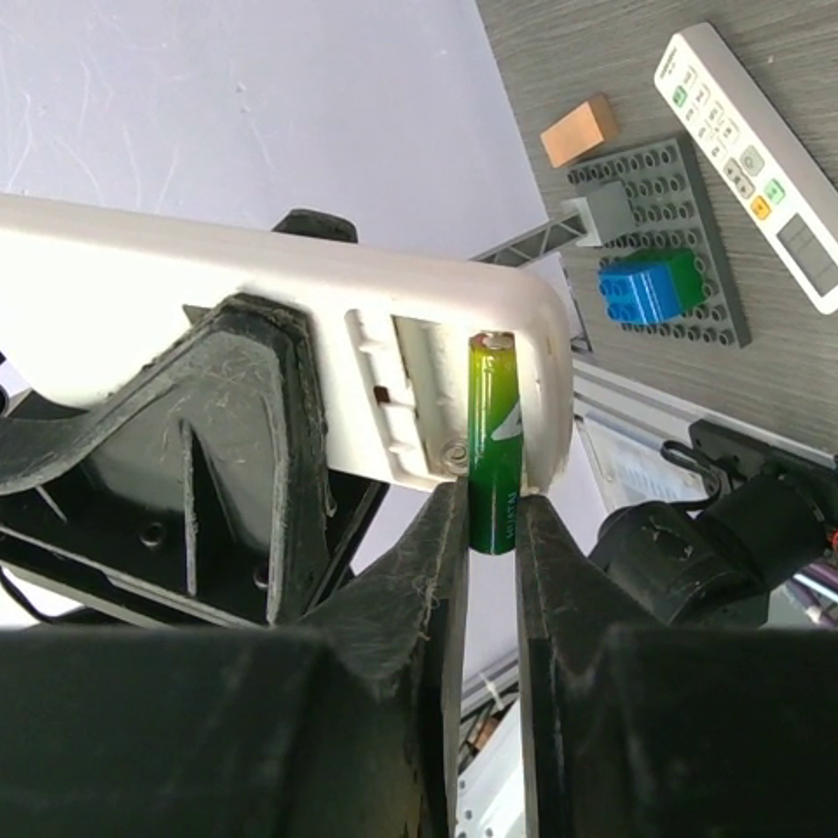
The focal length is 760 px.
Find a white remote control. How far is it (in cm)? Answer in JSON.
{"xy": [821, 240], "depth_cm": 33.5}
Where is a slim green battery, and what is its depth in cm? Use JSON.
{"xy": [496, 432], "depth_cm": 12.8}
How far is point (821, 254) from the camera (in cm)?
33.9
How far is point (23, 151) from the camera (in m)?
0.499
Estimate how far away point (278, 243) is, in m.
0.129
